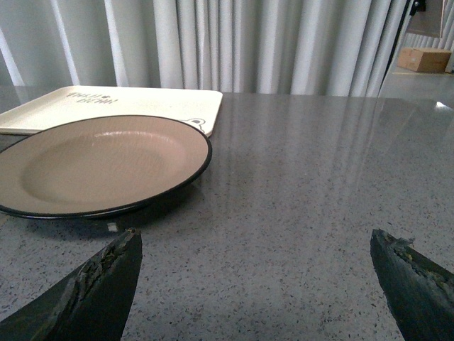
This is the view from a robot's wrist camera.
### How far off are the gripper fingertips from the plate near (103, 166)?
27.9 centimeters

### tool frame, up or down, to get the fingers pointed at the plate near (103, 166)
down

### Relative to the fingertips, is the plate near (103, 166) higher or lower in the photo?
higher

